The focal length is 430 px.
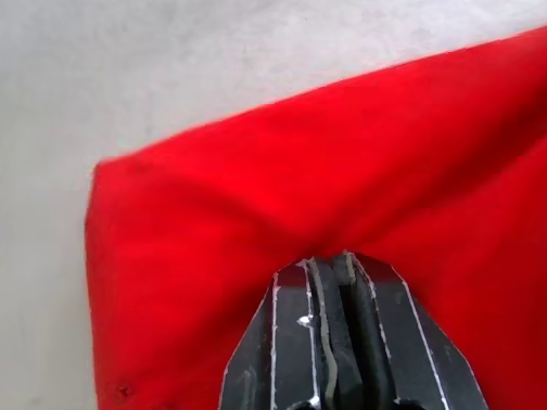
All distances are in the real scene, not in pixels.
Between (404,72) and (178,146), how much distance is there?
0.211 ft

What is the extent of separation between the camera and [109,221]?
107 millimetres

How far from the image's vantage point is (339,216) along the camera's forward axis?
0.323 ft

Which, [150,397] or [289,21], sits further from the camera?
[289,21]

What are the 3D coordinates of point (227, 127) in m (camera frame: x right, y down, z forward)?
(-0.012, -0.021, 0.117)

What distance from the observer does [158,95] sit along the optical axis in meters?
0.156

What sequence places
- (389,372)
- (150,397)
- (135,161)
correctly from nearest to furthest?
(389,372) → (150,397) → (135,161)

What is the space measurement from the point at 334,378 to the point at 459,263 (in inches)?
1.75

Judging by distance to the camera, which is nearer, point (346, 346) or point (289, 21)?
point (346, 346)

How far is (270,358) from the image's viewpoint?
2.42 inches

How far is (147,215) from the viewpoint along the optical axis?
0.106 meters

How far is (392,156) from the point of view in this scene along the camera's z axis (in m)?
0.101

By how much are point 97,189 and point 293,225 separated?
55mm

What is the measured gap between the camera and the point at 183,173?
109 mm

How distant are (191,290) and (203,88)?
0.082m

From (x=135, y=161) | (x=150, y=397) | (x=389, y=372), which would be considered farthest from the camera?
(x=135, y=161)

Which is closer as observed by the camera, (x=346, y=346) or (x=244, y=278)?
(x=346, y=346)

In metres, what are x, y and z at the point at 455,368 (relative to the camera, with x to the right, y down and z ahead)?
(0.027, 0.025, 0.061)

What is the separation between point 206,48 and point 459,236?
11.6cm

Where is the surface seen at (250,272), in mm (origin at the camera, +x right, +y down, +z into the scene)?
(-5, 16, 97)

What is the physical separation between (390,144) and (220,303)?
0.055m

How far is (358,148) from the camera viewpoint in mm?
105

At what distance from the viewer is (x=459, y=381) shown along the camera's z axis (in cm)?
5.9
